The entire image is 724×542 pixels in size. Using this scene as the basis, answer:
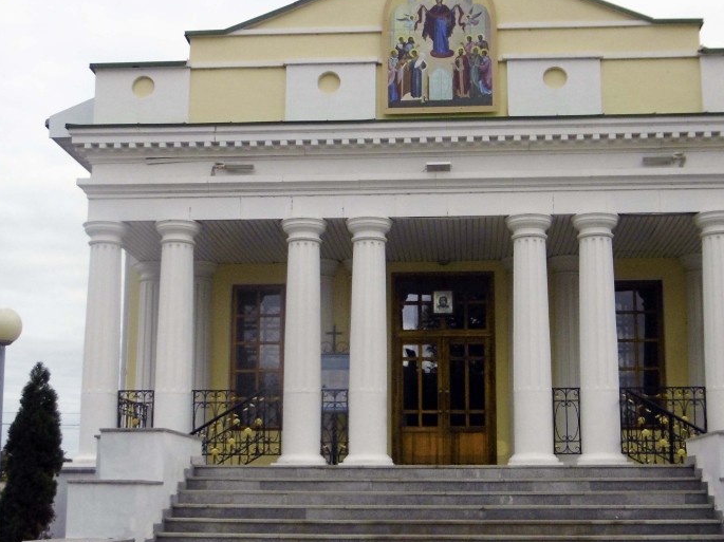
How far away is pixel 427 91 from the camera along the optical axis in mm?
15285

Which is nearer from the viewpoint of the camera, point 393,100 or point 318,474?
point 318,474

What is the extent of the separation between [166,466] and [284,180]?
4.84 m

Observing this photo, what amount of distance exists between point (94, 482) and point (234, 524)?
1.64 m

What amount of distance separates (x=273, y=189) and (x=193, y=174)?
3.86ft

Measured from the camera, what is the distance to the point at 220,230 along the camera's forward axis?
15.5m

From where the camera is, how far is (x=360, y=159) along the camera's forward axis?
14.8 metres

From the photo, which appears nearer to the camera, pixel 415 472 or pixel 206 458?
pixel 415 472

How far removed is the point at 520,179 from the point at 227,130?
415cm

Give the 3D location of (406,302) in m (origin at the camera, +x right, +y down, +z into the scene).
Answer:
(0.74, 0.53, 17.30)

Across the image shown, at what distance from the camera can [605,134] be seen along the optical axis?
1444 centimetres

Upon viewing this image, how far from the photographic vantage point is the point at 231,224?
1521 centimetres

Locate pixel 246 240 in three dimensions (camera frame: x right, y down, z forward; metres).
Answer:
(-1.77, -0.47, 16.14)

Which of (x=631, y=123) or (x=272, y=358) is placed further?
(x=272, y=358)

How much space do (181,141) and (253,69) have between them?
1792 millimetres

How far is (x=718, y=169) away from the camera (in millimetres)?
14401

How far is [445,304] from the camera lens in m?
17.1

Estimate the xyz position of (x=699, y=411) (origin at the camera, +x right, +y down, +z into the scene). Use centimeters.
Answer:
(518, 216, 1582)

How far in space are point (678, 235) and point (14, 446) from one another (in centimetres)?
1003

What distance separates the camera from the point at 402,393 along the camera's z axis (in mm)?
16737

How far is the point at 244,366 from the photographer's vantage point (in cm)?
1720
